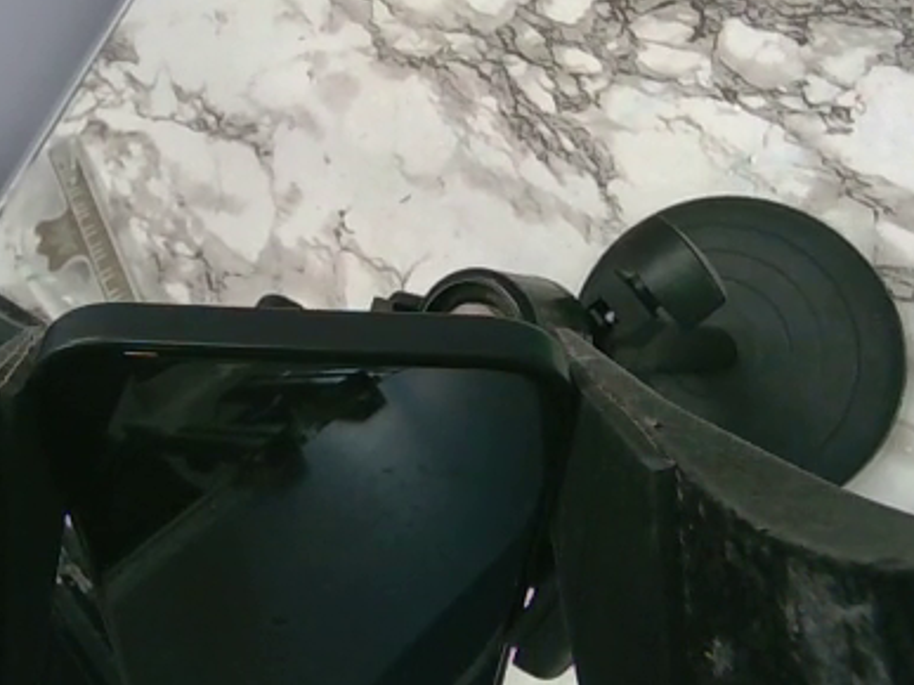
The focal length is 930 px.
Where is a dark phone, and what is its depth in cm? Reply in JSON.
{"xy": [312, 492], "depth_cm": 12.8}
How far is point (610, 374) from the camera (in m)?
0.12
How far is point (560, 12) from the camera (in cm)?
42.5
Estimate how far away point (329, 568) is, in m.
0.14
